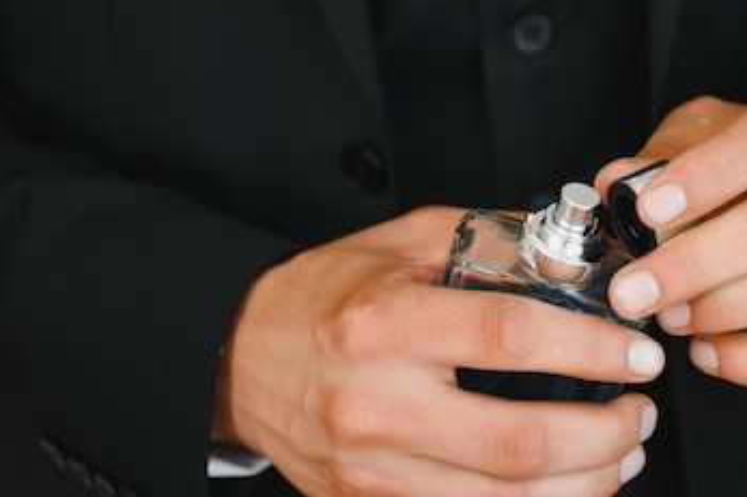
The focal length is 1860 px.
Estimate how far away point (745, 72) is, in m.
0.918
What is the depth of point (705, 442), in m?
0.872
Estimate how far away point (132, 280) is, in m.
0.755
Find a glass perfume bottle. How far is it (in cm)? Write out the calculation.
Pixel: (541, 274)
Opposite edges: (541, 209), (545, 396)
Size in pixels = √((545 − 541)² + (396 − 209)²) = 187 px
Physical size ≈ 6.8 cm
Distance = focal length × physical size ÷ size in pixels = 1860 × 6.8 ÷ 187 = 67.6 cm
